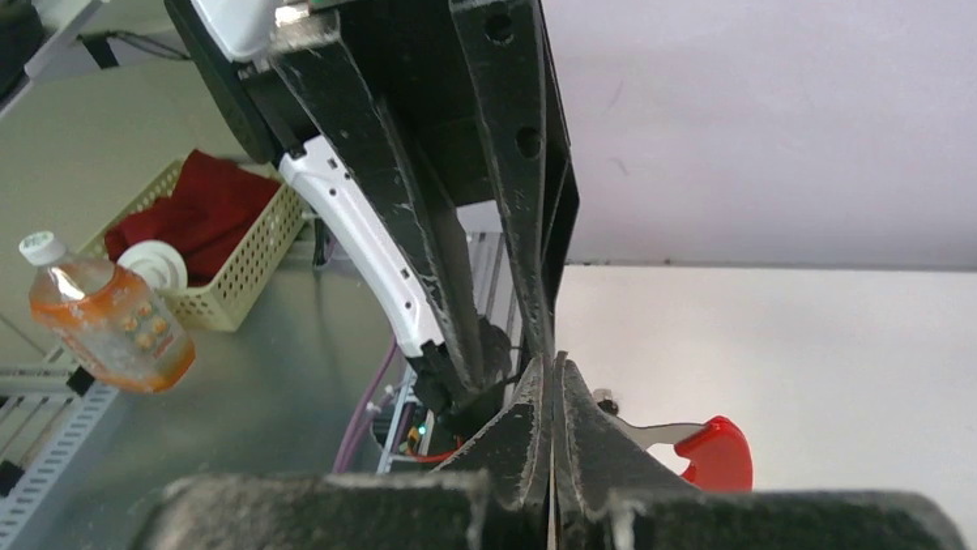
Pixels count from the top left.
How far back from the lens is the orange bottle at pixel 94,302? 54.6 cm
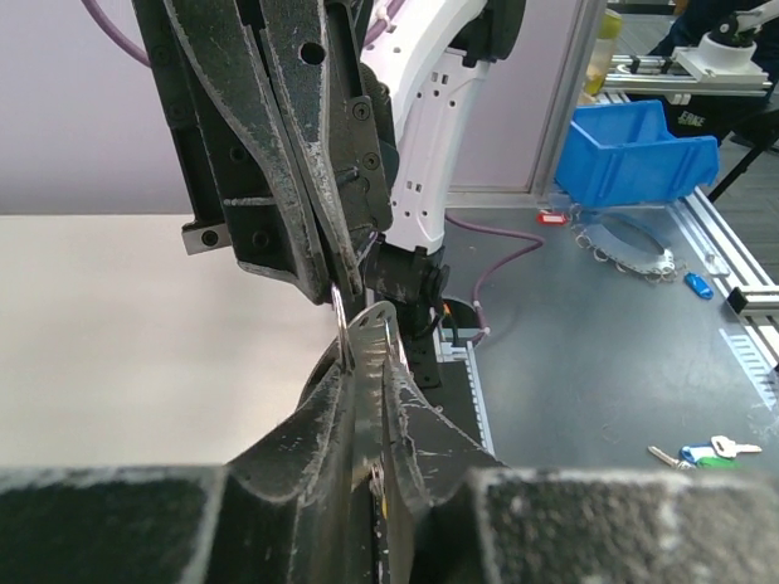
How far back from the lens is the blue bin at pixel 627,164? 82.9 cm
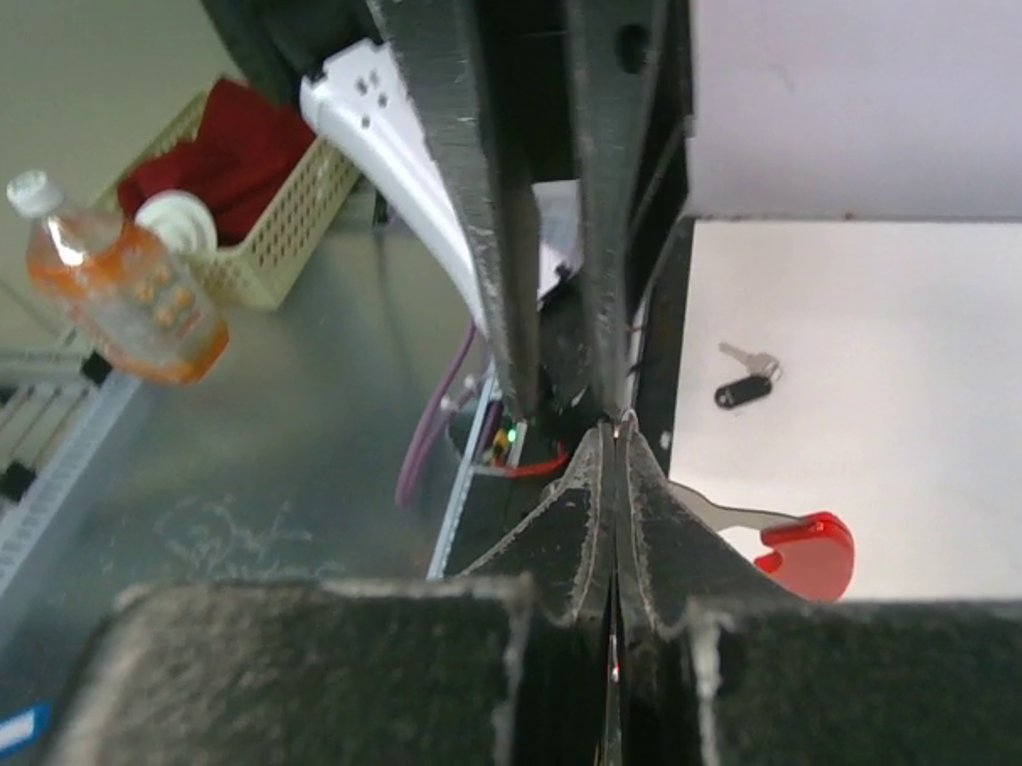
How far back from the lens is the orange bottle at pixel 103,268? 55.5 cm
